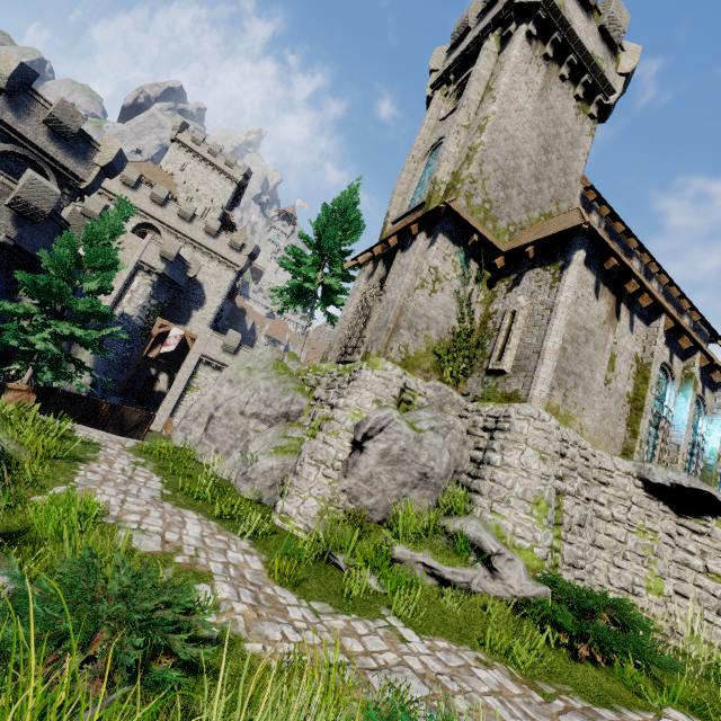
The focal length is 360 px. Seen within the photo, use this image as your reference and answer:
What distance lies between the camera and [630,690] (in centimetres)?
521

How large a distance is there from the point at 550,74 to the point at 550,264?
10449 mm

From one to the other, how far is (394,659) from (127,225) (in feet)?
152

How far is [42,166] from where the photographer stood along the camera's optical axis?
2097 centimetres

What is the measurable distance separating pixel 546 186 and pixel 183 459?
17.6 metres

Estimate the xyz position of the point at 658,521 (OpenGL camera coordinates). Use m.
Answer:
(8.48, -4.57, -10.26)

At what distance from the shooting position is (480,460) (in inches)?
378

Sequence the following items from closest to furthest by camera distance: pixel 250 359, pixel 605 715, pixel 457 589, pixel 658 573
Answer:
pixel 605 715
pixel 457 589
pixel 658 573
pixel 250 359

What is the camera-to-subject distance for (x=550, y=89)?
1574 centimetres

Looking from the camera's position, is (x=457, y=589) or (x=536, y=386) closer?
(x=457, y=589)

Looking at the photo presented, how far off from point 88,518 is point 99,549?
2.32 ft

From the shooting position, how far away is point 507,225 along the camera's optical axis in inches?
558

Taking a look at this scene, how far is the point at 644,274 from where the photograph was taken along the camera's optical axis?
19078mm

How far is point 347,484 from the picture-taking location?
8.67 m

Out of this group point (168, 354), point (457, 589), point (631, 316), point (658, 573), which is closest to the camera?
point (457, 589)

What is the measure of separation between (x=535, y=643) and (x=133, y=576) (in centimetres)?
600

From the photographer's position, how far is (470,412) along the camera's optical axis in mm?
11203

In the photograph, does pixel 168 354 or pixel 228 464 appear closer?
pixel 228 464

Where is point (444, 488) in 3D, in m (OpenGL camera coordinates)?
(2.09, -3.18, -8.96)

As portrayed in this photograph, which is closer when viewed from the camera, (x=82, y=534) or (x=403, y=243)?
(x=82, y=534)

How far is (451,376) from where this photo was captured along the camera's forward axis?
12539 mm

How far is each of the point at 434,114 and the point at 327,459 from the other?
18288 mm

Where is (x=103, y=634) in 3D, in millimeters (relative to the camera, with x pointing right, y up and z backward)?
(-2141, -2281, -2998)
